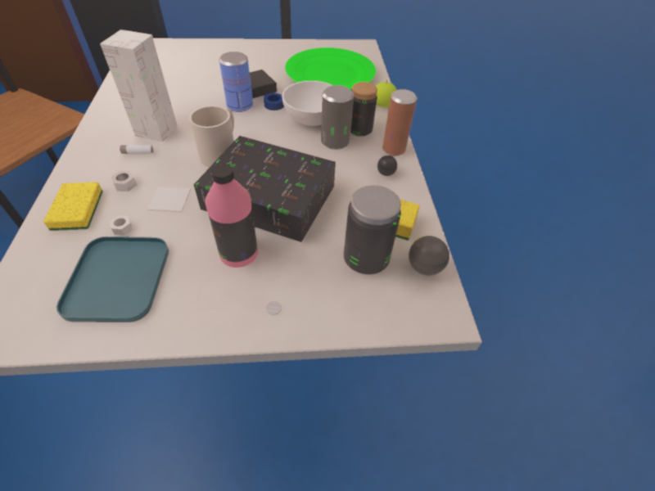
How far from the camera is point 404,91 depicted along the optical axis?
82.9 cm

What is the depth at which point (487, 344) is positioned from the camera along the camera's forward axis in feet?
4.861

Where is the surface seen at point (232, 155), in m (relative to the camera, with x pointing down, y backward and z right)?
(-0.173, -0.782, -0.182)

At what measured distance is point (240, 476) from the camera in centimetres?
117.6

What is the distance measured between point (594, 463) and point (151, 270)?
54.52 inches

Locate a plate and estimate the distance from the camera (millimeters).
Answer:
[330,66], 1162 millimeters

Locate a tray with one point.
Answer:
[114, 280]

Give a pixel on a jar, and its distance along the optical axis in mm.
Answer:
(363, 108), 889 mm

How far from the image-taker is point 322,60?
1182mm

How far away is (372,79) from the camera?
112.9 cm

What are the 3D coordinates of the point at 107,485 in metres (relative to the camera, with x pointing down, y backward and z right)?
(0.681, -1.149, -0.623)

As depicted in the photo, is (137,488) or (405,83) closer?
(137,488)

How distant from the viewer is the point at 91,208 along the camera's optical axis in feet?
2.444

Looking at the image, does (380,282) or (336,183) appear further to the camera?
(336,183)

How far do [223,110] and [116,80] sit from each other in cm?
22.0

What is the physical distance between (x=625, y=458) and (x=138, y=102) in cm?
166.6

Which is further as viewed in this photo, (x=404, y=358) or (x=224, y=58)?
(x=404, y=358)

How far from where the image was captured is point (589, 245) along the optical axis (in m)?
1.820

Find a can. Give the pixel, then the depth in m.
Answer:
[236, 81], 0.935 m

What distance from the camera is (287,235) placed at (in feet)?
2.391

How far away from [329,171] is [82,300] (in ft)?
1.528
